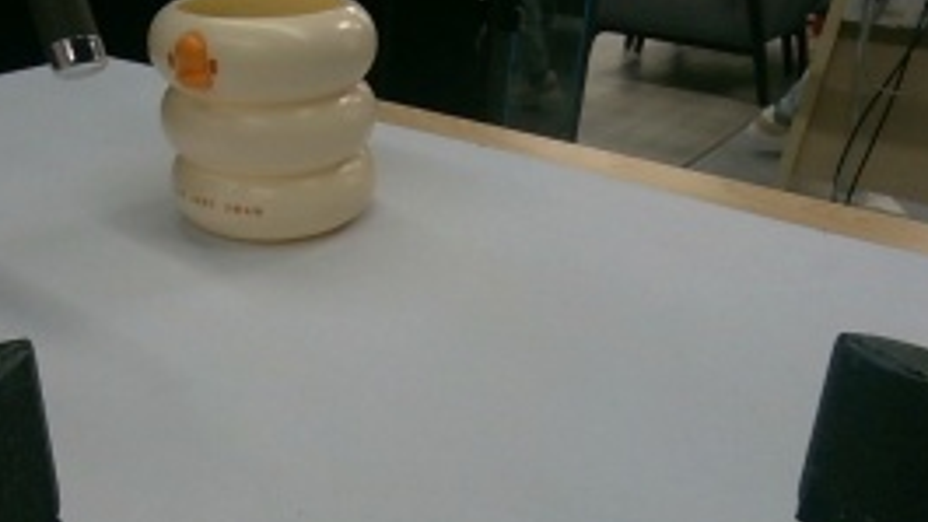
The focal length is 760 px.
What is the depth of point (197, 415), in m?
0.26
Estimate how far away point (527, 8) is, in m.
1.58
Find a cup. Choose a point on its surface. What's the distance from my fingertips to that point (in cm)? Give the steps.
Where the fingertips would meet: pixel (433, 422), depth ≈ 11.2 cm
Cup: pixel (257, 50), depth ≈ 31.0 cm
Ahead = object depth - fingertip depth = 31.0 - 11.2 = 19.8 cm
Right of the fingertips ≈ -5.6 cm
Down from the fingertips ≈ -14.0 cm
Total distance = √(ahead² + right² + down²) = √(19.8² + (-5.6)² + (-14.0)²) = 24.9 cm
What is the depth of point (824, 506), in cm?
9.1
